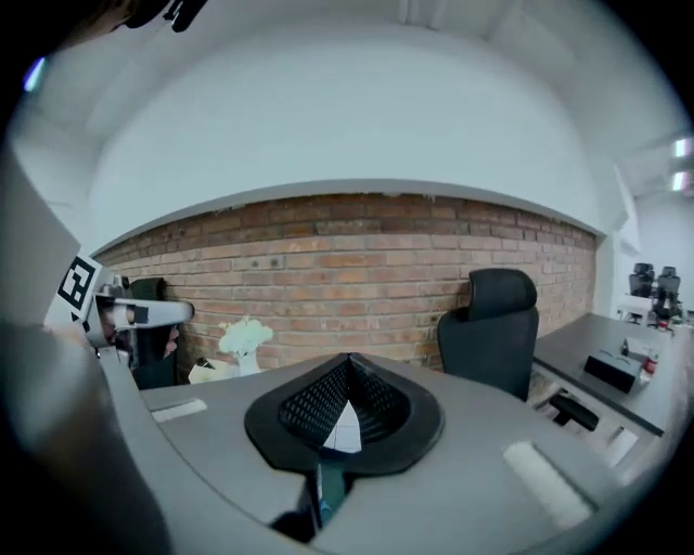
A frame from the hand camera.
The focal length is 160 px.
Question: So how far away from us is the surface at (x=285, y=198) in this picture in m? Return JSON.
Answer: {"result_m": 0.568}

Question: Is the surface at (x=200, y=295) further away from the camera than the surface at (x=436, y=163)? Return JSON.
Answer: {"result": true}

Question: the surface at (x=451, y=145) vs the surface at (x=234, y=248), which is further away
Return JSON.
Answer: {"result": "surface at (x=234, y=248)"}

Question: Depth of the surface at (x=264, y=305) from the viewer in m? Return JSON.
Answer: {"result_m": 0.591}

Question: What's the distance from my viewpoint to the surface at (x=285, y=259) in m? Return JSON.
Answer: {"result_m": 0.581}

